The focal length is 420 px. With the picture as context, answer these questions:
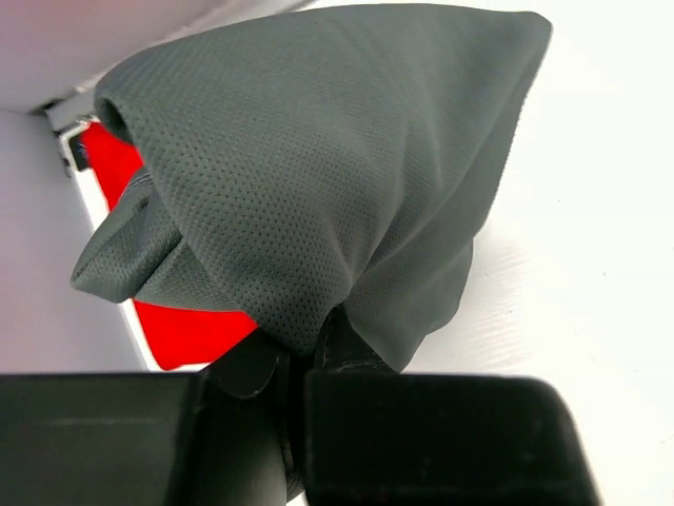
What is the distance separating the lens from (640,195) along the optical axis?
27.5cm

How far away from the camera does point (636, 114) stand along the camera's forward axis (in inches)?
10.59

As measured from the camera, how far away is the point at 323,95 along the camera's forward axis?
0.127 metres

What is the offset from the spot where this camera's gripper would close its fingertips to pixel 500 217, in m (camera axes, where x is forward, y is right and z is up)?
(0.150, 0.130, 0.045)

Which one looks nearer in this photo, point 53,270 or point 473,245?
point 473,245

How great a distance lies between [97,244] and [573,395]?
1.071ft

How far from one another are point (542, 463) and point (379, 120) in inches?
4.79

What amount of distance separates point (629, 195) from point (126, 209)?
0.306 m

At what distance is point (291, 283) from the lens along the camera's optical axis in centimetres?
10.4

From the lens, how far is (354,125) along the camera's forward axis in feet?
0.425

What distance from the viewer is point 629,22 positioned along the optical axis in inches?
10.38

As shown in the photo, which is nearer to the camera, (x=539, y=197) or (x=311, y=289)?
(x=311, y=289)

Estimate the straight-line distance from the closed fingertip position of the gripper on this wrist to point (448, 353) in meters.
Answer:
0.209

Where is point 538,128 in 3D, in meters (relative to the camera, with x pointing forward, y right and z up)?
(0.285, 0.146, 0.090)

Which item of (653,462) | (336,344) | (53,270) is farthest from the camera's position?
(53,270)

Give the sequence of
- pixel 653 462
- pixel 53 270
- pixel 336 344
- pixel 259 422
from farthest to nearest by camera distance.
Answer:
1. pixel 53 270
2. pixel 653 462
3. pixel 336 344
4. pixel 259 422

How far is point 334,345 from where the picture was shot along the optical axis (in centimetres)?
9.6

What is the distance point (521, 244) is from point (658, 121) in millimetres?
113

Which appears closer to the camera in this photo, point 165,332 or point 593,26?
point 593,26

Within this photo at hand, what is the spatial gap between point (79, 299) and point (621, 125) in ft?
1.568

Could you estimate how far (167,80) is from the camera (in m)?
0.107

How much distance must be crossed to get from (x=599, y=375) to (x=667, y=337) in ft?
0.164

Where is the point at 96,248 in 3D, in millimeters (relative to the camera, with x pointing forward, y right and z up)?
(124, -71, 3)

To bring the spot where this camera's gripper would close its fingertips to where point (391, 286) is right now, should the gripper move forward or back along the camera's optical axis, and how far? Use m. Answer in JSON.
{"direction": "forward", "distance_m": 0.030}

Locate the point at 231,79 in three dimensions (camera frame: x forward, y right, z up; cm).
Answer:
(11.5, -2.7, 4.9)

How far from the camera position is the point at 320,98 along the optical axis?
0.126m

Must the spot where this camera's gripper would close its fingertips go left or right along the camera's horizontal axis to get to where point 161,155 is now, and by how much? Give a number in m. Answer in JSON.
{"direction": "left", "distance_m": 0.035}
